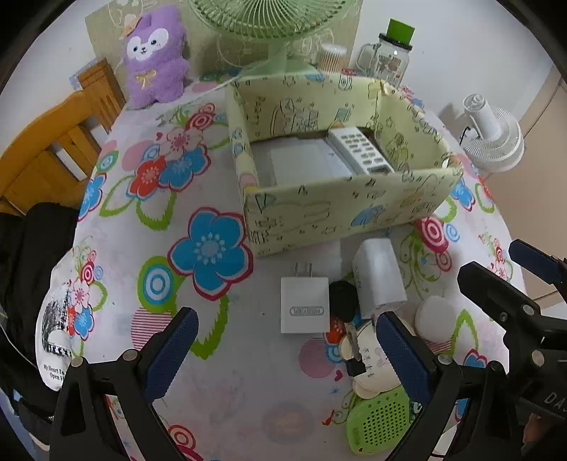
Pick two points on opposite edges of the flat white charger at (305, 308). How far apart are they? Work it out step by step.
Real size ≈ 4.5 cm
Endpoints: (305, 276), (305, 333)
Size in the image = 333 − 276 = 57 px
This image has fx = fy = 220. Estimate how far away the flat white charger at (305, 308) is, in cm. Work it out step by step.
Distance from the camera = focal length × real size ÷ size in the image = 220 × 4.5 ÷ 57 = 17.4 cm
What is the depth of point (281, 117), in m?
0.211
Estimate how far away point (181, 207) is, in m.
0.219
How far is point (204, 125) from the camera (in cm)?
27.3
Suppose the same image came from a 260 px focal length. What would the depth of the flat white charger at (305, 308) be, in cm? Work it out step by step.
Distance from the camera = focal length × real size ÷ size in the image = 260 × 4.5 ÷ 57 = 20.5 cm
